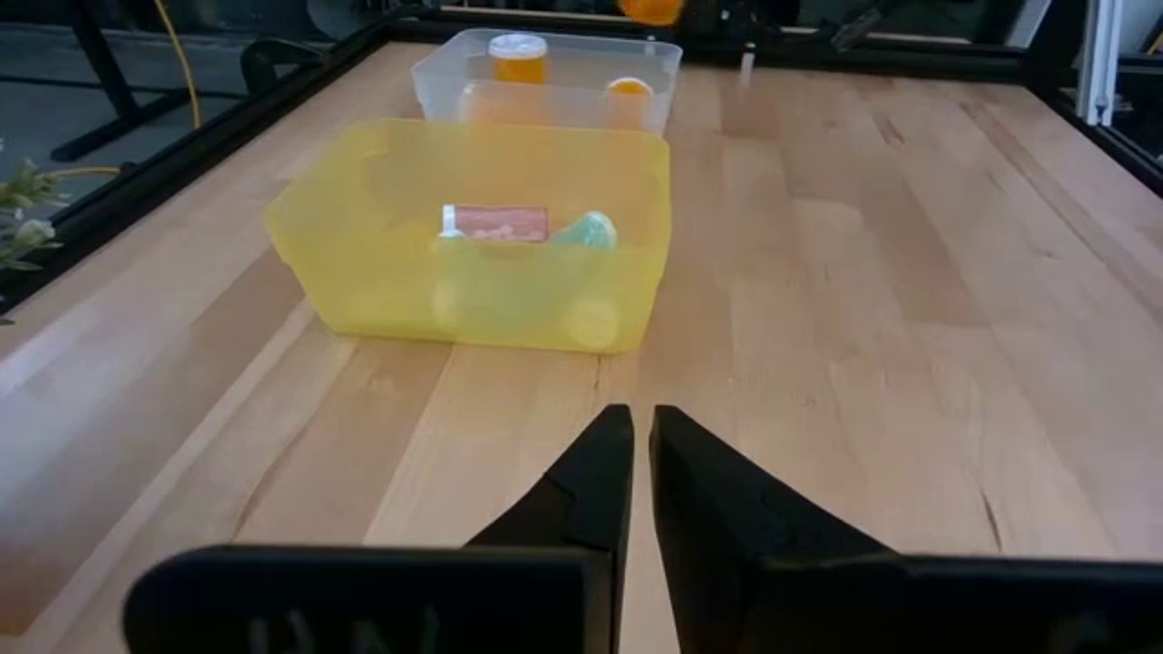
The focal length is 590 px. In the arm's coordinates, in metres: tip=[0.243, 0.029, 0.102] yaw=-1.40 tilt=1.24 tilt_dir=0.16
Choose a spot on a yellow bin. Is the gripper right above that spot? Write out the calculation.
Yellow bin: at (402, 282)
Spot straight below the gripper: below the picture
Error right in the picture ≈ -0.096 m
Error up in the picture ≈ 0.158 m
Picture right, in the arm's axes = (cos(yaw), sin(yaw)) = (cos(-1.40), sin(-1.40)) = (0.170, -0.985)
Picture up, in the arm's axes = (-sin(yaw), cos(yaw)) = (0.985, 0.170)
Move = error right × picture right + error up × picture up = -0.096 × (0.170, -0.985) + 0.158 × (0.985, 0.170) = (0.139, 0.121) m
Target = tip + move = (0.243, 0.029) + (0.139, 0.121) = (0.382, 0.150) m
Length of the move = √(0.139² + 0.121²) = 0.184 m
Lined up (within 0.02 m)? 0.184 ≥ 0.02, so no
